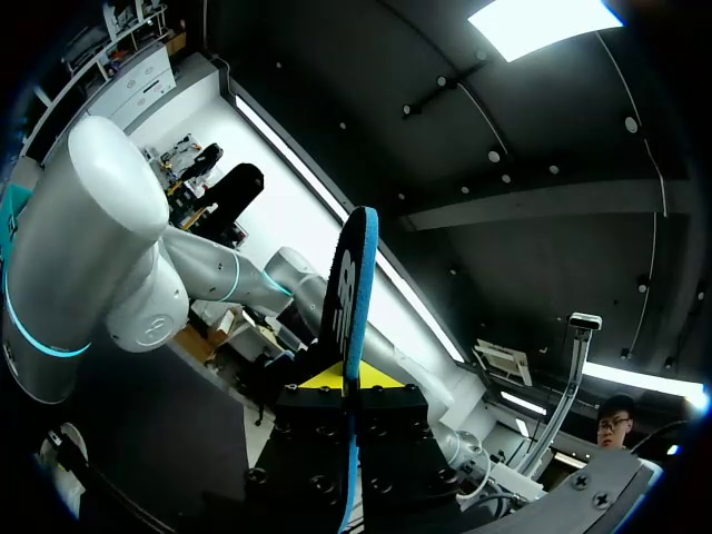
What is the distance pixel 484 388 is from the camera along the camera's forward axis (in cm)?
438.2

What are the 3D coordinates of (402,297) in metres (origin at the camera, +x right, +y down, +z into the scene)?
(0.818, 0.420, 3.940)

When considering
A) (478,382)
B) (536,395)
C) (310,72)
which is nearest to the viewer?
(310,72)

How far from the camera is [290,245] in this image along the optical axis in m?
3.136

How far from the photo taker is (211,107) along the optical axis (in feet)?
8.170

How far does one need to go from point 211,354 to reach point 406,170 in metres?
3.185

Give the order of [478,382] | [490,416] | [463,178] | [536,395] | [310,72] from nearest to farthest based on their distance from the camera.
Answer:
1. [463,178]
2. [310,72]
3. [536,395]
4. [478,382]
5. [490,416]

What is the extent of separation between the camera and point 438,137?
2.034 metres

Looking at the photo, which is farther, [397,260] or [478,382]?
[478,382]

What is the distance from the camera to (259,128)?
2.641 metres

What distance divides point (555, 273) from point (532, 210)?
1079 millimetres

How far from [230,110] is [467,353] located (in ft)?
19.492

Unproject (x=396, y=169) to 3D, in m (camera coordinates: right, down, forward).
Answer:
(0.578, -1.405, 2.949)

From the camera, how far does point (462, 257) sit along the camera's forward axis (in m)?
3.241

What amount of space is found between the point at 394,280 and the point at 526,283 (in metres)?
1.984

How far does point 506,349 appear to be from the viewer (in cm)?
270.7

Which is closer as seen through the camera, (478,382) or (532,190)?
(532,190)

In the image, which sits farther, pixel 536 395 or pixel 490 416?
pixel 490 416

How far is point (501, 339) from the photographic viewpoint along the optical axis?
340.6 cm

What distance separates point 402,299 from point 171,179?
408.8 cm

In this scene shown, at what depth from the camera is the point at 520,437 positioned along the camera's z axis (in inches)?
167.98

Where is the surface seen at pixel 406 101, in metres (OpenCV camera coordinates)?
(0.548, -1.787, 1.937)

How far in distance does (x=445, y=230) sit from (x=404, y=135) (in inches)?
58.04
